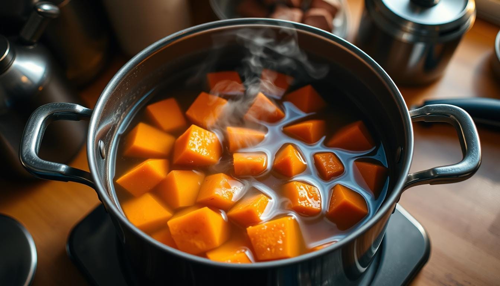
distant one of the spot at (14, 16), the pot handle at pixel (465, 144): The spot at (14, 16)
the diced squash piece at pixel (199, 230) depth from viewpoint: 483 mm
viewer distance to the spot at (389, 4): 644 mm
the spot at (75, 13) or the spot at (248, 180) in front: The spot at (248, 180)
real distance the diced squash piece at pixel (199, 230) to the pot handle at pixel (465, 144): 210 mm
